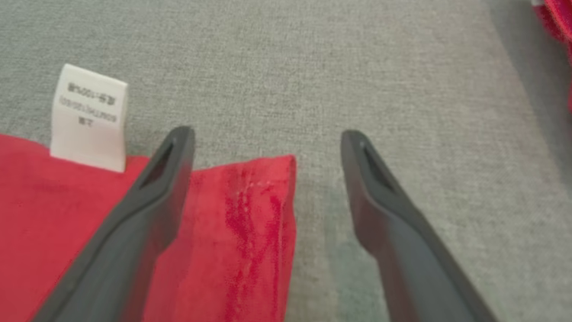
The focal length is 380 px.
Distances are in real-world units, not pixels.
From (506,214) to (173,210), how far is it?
0.107m

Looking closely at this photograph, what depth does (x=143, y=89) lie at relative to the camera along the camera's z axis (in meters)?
0.159

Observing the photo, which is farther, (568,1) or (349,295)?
(568,1)

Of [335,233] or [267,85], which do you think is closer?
[335,233]

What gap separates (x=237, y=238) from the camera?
0.115 metres

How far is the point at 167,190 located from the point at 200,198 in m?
0.039

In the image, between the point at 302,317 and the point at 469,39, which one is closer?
the point at 302,317

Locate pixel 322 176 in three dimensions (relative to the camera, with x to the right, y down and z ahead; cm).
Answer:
(1.3, 0.5, 13.4)

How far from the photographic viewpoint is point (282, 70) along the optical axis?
167 mm

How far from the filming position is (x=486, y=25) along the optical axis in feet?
0.628

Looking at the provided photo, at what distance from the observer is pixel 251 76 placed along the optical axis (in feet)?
0.538

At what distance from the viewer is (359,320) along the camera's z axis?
10.9cm

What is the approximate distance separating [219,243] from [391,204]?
0.055 metres

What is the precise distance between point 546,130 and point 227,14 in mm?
158

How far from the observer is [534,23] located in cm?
19.3

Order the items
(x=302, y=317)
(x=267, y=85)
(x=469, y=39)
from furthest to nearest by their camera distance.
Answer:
1. (x=469, y=39)
2. (x=267, y=85)
3. (x=302, y=317)

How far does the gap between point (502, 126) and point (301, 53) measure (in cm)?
9.0

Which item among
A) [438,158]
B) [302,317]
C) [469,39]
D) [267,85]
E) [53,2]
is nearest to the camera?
[302,317]

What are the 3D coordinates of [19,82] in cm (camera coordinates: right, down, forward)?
(-12.3, -3.6, 16.2)

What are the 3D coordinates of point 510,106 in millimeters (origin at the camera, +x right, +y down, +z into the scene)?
(93, -23, 155)

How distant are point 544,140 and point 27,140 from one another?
198 millimetres

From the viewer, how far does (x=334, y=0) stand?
207mm

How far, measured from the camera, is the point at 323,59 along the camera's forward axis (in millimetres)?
172
